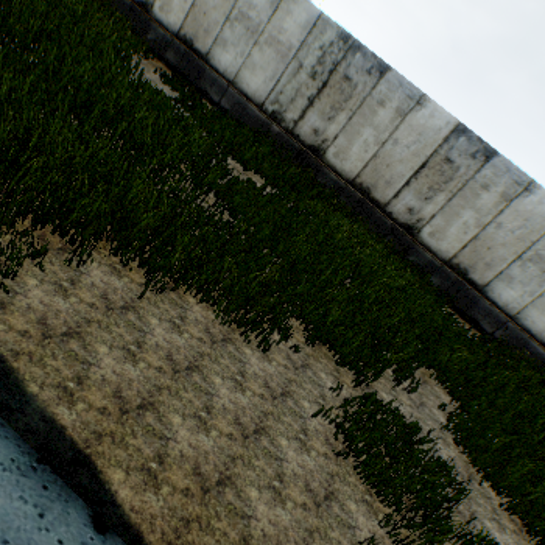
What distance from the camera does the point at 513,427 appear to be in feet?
33.1

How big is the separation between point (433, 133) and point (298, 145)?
3.78 m

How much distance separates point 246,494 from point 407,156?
13.1 m

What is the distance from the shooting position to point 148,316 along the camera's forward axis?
5571 mm

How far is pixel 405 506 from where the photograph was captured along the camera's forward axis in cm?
558

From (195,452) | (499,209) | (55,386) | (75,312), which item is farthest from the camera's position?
(499,209)

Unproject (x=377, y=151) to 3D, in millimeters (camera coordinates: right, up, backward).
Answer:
(2904, 3349, -15954)

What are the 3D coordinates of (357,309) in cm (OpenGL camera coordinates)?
(146, -72, -926)

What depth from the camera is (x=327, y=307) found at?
847 cm

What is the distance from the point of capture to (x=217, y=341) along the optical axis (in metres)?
6.11

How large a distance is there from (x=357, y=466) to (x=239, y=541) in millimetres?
2317

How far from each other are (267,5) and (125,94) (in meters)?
7.41

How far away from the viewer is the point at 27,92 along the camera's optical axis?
24.7 feet

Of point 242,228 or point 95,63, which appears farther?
point 95,63

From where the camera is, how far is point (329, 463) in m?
5.62

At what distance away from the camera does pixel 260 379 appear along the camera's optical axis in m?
6.08

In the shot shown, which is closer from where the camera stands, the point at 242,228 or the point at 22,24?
the point at 242,228

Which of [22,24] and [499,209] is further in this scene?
[499,209]

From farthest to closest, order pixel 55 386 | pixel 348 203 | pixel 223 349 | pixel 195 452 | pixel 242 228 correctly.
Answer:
1. pixel 348 203
2. pixel 242 228
3. pixel 223 349
4. pixel 195 452
5. pixel 55 386

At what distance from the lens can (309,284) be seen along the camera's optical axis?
8.81 metres

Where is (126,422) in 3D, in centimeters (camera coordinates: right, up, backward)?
(-127, -132, -409)

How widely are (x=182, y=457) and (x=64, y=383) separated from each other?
123cm

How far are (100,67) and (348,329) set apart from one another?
24.4 ft
